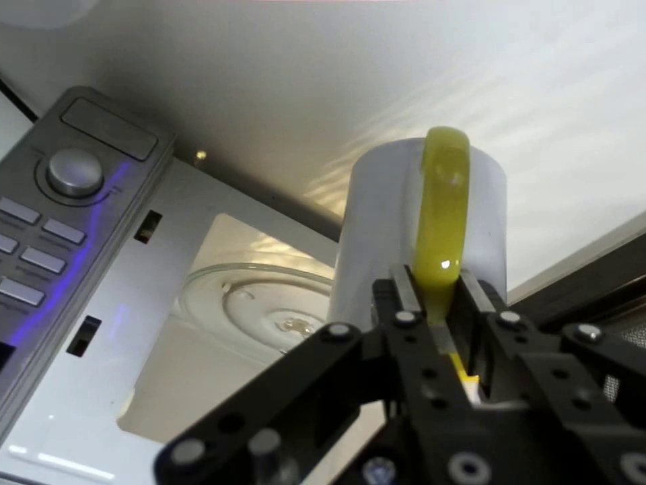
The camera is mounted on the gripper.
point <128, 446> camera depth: 11.0 in.
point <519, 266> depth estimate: 16.2 in.
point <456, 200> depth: 6.1 in.
